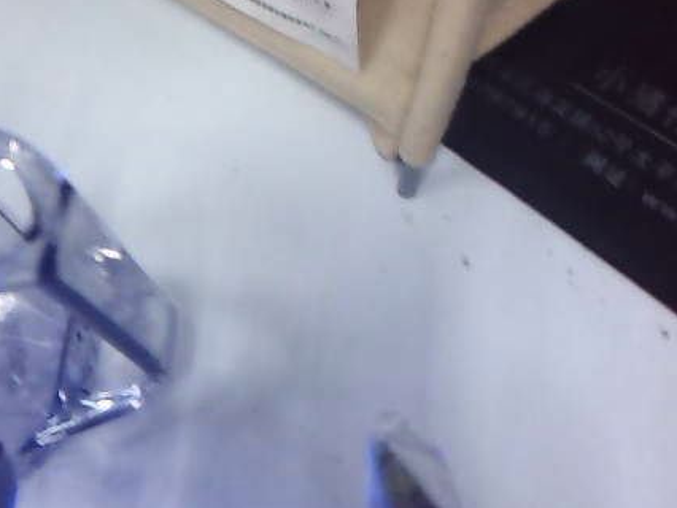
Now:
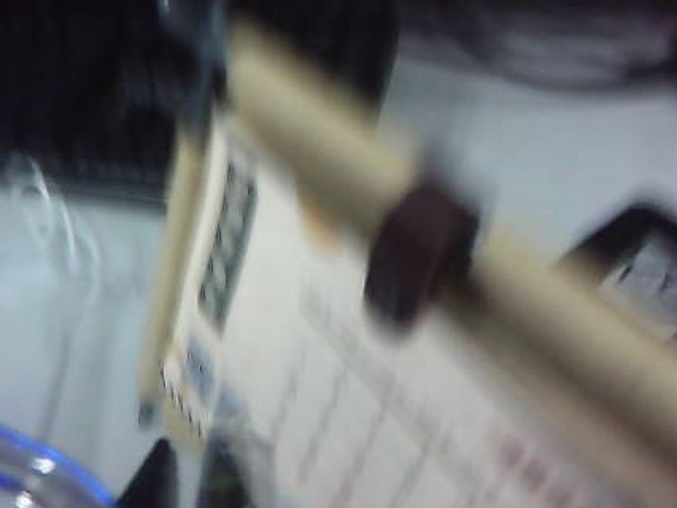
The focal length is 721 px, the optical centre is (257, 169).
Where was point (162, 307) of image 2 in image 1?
out of view
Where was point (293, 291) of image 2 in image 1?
out of view
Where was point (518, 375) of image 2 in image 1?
out of view
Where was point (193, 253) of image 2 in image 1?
out of view
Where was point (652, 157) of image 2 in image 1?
out of view
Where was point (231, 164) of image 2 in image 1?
out of view
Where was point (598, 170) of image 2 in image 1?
out of view
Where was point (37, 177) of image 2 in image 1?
out of view
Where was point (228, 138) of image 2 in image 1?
out of view
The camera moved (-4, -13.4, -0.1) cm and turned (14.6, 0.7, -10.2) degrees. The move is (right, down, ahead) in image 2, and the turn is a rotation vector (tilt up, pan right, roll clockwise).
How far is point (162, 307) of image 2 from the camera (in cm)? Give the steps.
Same point in image 1: out of view, so can't triangulate
Depth by eye ≈ 26.5 cm
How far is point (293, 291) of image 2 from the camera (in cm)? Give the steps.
Same point in image 1: out of view, so can't triangulate
Depth by eye ≈ 20.4 cm
